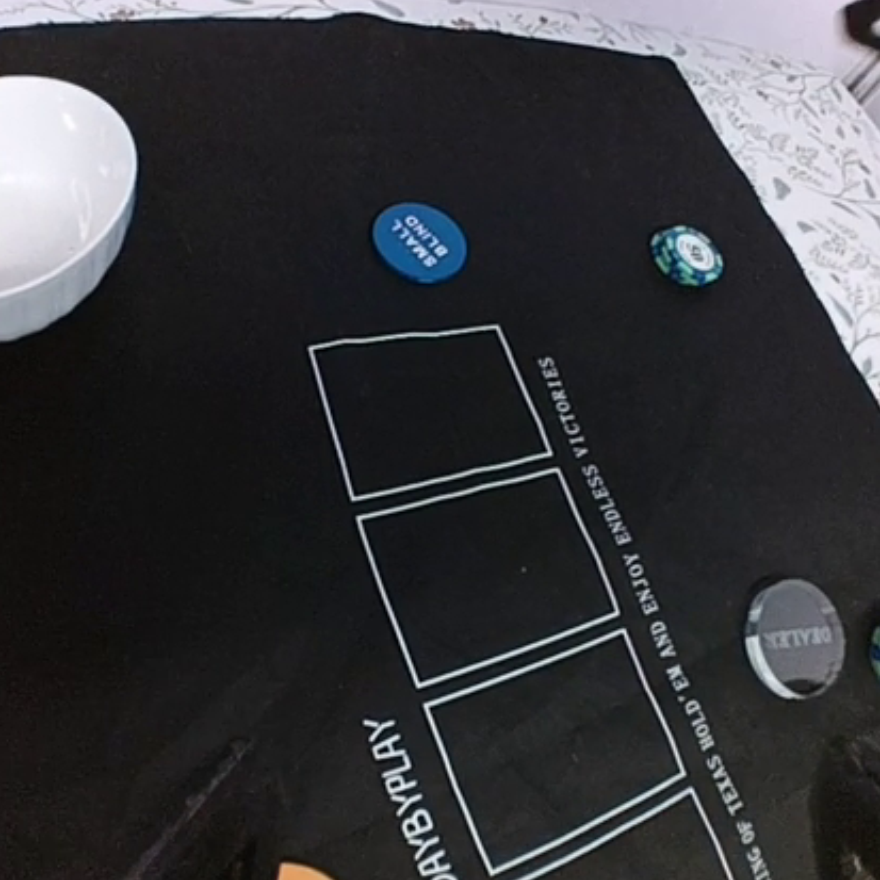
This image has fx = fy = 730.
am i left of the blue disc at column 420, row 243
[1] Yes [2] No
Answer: 2
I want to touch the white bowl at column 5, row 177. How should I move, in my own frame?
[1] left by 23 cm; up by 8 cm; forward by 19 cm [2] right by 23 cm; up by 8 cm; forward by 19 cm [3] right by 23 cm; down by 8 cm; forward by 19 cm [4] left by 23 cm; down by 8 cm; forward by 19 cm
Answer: 1
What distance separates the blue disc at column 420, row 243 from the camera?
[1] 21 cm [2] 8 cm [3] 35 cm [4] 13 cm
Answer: 3
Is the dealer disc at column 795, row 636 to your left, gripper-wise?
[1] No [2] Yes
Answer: 1
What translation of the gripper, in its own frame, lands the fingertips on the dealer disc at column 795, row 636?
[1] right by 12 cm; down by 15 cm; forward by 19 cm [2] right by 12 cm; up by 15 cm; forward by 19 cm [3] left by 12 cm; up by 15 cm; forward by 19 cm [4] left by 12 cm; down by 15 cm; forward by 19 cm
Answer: 1
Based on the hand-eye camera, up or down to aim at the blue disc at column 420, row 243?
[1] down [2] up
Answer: 2
